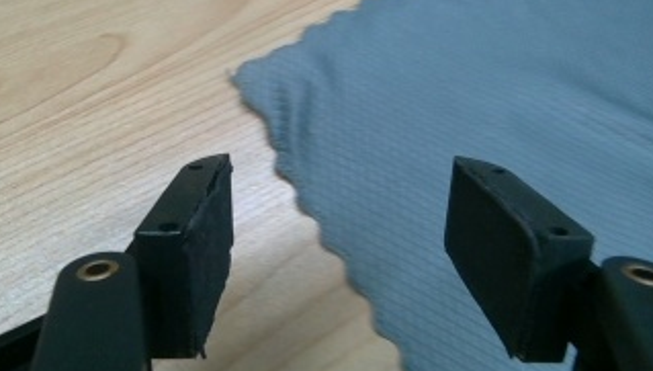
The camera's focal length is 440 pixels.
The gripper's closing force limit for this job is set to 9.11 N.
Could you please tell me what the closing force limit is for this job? The closing force limit is 9.11 N.
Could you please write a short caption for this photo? A robot gripper's open black jaws hover over a blue-grey cloth on a wooden surface.
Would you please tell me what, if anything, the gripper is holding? Nothing visible between the jaws.
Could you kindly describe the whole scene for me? A textured blue-grey cloth with a wavy edge is spread over a light surface with a wood grain pattern. Two black gripper fingers reach in from the lower left and lower right, with an open gap between them. The cloth covers much of the right side of the view, while the bare surface shows on the left.
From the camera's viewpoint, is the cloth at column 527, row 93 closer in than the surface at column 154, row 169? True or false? false
